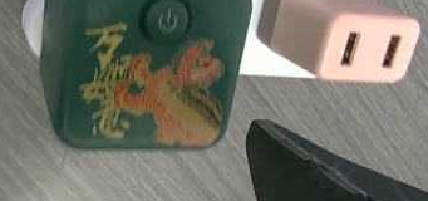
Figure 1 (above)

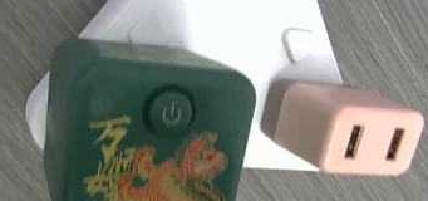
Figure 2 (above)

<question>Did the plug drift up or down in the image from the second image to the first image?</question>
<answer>up</answer>
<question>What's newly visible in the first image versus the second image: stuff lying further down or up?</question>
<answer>down</answer>
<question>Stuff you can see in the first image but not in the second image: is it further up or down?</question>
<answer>down</answer>
